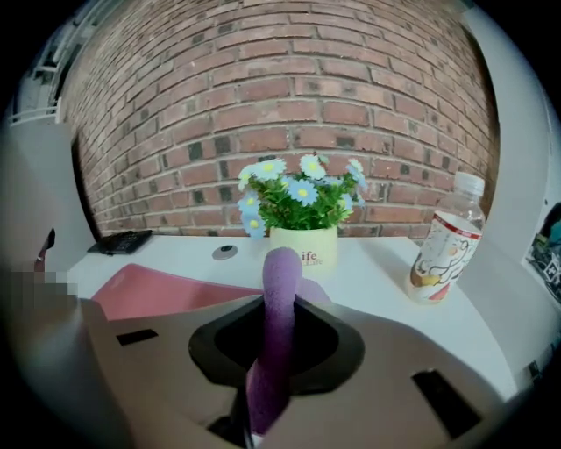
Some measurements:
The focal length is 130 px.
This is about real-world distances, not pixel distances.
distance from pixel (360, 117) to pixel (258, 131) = 23 centimeters.
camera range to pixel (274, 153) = 27 centimeters.
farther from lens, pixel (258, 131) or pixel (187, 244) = Pixel (187, 244).
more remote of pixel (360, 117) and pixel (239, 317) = Pixel (360, 117).
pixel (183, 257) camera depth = 27 centimeters.
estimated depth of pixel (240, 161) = 28 centimeters.
